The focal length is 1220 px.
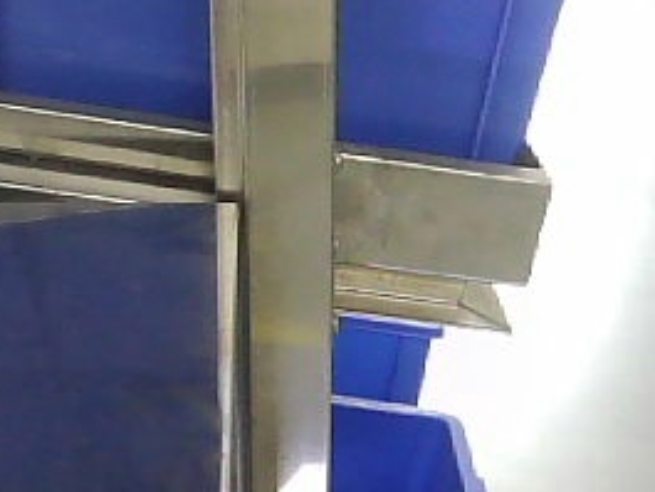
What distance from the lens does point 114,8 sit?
703mm

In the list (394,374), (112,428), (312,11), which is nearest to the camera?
(112,428)

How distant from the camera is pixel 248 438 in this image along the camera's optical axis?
691 mm

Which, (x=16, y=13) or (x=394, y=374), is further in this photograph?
(x=394, y=374)

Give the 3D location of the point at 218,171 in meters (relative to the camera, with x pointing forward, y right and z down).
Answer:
(0.647, -0.057, -0.038)

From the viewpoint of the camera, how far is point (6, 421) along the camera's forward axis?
435mm

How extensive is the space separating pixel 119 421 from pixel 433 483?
0.832 meters

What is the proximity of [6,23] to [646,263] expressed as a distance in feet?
6.668

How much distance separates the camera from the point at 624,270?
2.519 meters

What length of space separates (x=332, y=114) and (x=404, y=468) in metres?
0.688

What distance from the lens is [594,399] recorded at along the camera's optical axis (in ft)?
6.585

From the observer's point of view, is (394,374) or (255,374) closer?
(255,374)

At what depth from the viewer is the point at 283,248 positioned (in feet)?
2.154

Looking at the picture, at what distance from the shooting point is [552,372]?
2.086 metres

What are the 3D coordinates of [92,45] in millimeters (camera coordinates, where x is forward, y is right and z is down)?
(711, -133, -113)

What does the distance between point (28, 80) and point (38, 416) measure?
328 mm

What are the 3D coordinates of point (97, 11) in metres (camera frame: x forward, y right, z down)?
(0.704, -0.129, -0.131)

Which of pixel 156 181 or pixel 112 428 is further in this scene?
pixel 156 181

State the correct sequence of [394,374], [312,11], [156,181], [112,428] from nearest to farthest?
[112,428], [312,11], [156,181], [394,374]

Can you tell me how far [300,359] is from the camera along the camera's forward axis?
0.682 meters

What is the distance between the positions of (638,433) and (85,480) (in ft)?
5.311

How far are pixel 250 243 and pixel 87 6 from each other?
16.9 cm

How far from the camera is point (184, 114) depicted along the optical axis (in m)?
0.725
